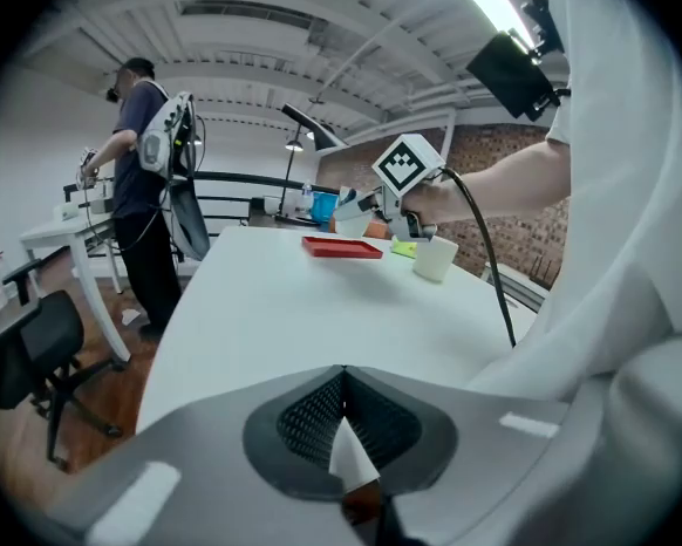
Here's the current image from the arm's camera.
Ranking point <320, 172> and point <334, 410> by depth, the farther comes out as point <320, 172>.
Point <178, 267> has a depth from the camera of 1439 mm.
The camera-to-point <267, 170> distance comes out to 4826 mm.
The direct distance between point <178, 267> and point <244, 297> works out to 1973 mm.
